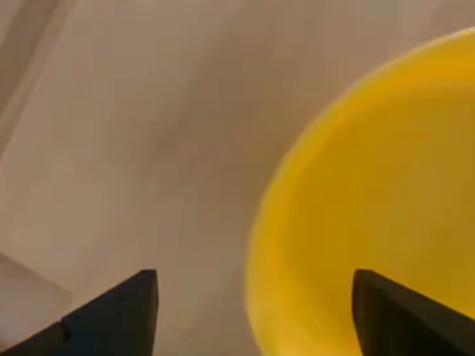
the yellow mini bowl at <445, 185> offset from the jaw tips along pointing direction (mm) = 39
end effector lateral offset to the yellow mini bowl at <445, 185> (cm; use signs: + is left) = -7
